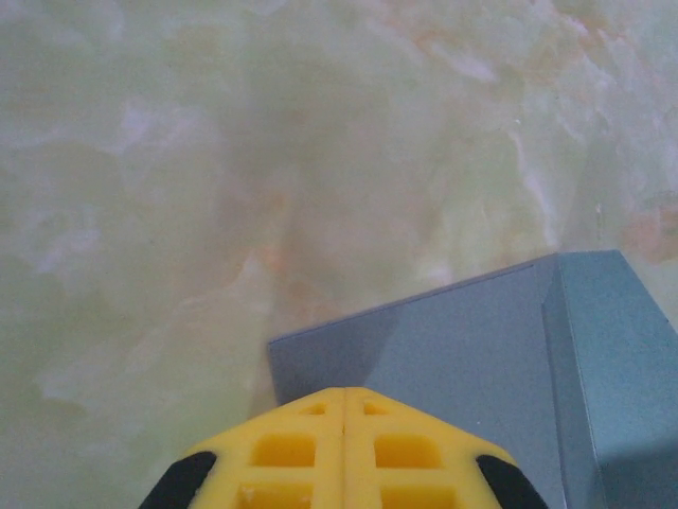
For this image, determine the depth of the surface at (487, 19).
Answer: It's 13.9 cm away.
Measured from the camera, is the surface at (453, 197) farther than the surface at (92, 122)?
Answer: yes
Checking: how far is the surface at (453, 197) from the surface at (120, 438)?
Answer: Close to 10.1 cm.
